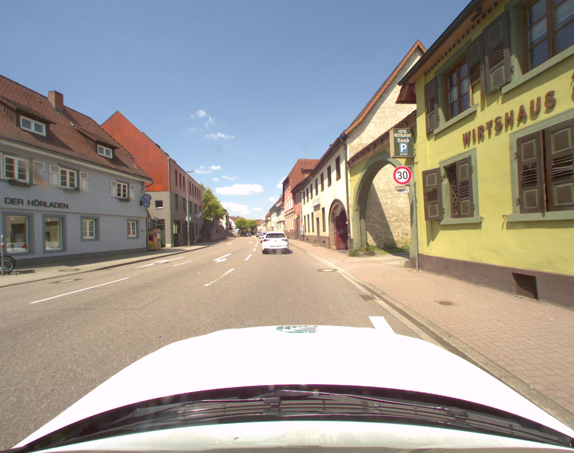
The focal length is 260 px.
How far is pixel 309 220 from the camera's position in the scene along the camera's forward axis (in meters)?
25.2

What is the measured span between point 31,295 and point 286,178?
34.8 meters

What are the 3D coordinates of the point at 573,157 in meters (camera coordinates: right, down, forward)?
(4.45, -1.05, 3.88)

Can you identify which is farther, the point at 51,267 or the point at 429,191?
the point at 51,267

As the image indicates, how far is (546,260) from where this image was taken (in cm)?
430

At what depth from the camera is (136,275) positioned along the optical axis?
960 cm

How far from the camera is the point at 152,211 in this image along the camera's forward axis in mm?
27640

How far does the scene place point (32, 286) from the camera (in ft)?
29.1

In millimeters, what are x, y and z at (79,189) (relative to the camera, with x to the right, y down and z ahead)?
(-11966, -2091, 15223)

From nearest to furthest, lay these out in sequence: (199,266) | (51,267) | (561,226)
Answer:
1. (561,226)
2. (199,266)
3. (51,267)

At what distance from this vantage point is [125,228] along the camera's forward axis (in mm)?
18741

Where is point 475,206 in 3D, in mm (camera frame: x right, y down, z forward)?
(4297, -456, 5765)

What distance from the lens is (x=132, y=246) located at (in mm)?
19382

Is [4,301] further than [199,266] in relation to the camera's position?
No

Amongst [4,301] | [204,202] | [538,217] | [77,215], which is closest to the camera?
[538,217]

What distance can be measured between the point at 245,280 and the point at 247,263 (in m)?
4.30

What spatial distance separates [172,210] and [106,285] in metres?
22.1

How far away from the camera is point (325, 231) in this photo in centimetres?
1899

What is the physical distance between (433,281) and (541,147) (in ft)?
10.9

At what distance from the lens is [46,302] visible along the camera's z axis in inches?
237

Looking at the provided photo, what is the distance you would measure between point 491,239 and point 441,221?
1.53 metres

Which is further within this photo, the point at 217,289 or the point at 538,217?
the point at 217,289

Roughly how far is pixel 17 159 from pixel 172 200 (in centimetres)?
1606
